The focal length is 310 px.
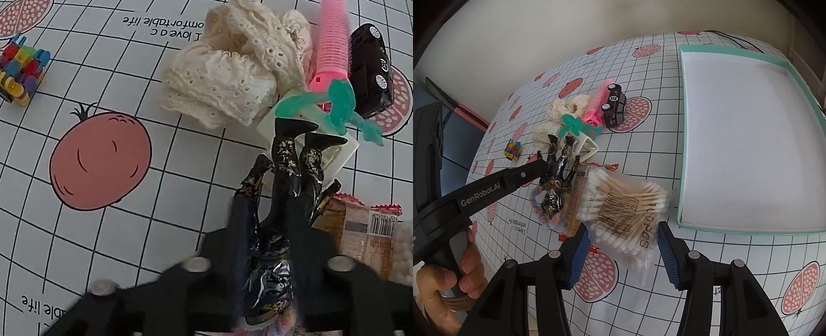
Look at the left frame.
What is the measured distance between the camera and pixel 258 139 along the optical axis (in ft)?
0.64

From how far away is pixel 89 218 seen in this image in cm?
18.0

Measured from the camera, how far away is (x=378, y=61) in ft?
0.61

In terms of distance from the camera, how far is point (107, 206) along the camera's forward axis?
0.597ft

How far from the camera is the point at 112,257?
173 mm

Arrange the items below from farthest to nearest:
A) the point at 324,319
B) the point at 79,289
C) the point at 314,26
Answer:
the point at 314,26
the point at 79,289
the point at 324,319

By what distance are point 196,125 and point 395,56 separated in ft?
0.62

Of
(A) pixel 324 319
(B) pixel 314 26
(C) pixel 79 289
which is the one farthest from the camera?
(B) pixel 314 26

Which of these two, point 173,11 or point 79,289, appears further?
point 173,11

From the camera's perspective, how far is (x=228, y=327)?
0.07 meters

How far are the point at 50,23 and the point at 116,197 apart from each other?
0.17 metres

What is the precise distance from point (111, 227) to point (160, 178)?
0.142 ft

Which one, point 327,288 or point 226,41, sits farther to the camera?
point 226,41

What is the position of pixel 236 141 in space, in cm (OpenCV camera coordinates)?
(1.9, -1.7, 19.5)

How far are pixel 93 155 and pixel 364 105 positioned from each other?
0.608 ft

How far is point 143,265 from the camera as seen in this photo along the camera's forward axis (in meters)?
0.17

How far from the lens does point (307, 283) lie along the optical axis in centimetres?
7.4

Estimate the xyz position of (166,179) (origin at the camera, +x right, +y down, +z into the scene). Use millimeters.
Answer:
(-24, 7, 187)

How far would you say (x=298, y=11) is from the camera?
23.0 centimetres

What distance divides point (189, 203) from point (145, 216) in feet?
0.09

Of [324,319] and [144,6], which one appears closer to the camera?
[324,319]

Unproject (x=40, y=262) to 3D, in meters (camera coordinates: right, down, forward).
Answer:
(-0.108, 0.062, 0.169)

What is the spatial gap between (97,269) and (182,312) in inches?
4.77
